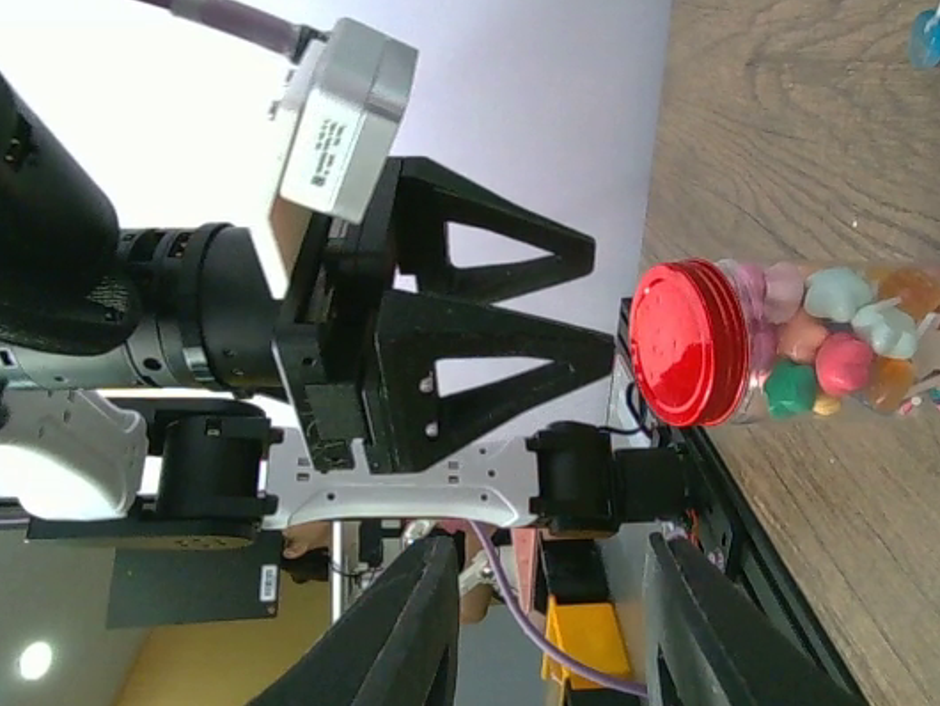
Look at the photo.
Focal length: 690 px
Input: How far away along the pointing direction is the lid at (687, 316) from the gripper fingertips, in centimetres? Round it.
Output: 16cm
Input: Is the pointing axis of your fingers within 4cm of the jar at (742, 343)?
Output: No
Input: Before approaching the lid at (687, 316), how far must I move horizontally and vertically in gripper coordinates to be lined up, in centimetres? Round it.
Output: Right: 5cm; down: 3cm
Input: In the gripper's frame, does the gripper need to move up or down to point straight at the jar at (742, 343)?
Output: Down
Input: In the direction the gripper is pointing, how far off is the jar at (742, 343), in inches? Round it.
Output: 6in
